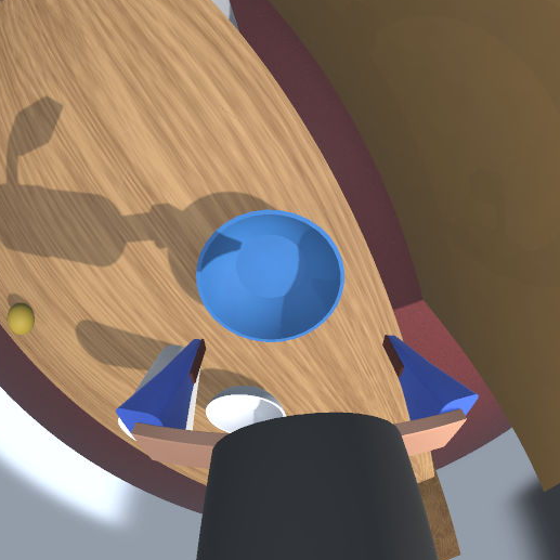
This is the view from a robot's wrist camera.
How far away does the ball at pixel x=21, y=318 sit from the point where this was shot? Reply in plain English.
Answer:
Looks like 200 mm.
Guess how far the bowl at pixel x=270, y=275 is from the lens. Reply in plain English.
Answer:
I'd estimate 210 mm.
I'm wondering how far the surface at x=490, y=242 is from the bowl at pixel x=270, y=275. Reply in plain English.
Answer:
Just about 534 mm.
